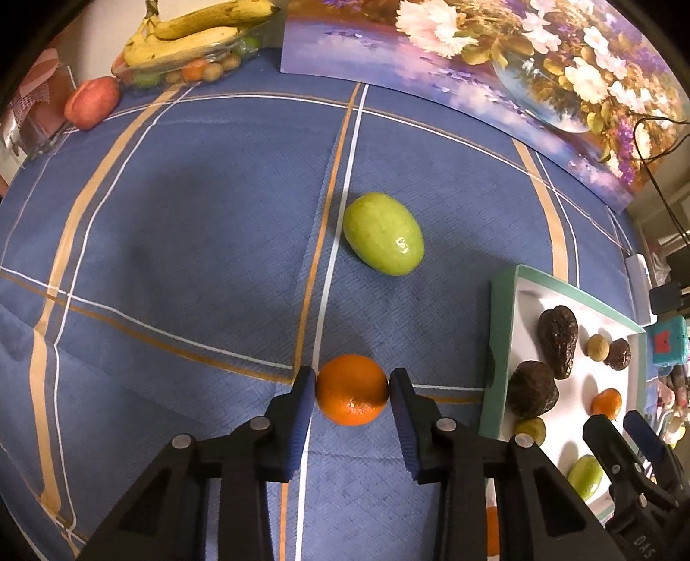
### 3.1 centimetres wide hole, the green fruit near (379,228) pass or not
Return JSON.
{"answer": false}

